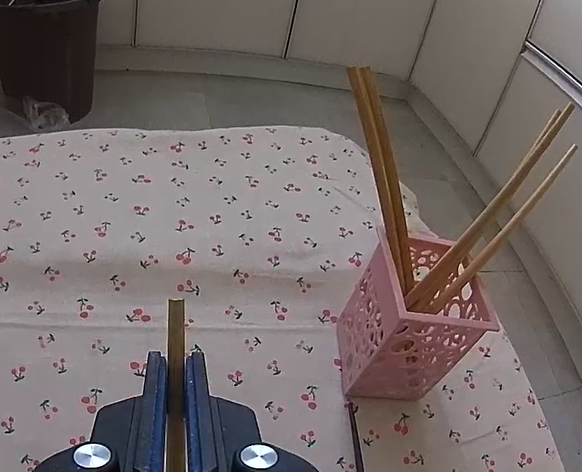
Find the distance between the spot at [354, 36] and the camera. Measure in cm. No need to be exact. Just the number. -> 120
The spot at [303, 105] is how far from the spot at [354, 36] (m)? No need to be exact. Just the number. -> 0.26
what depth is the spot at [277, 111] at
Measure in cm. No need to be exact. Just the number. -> 115
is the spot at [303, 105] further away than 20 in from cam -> yep
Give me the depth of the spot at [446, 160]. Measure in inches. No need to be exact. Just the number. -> 47
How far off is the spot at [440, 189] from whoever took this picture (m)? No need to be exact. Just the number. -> 1.09
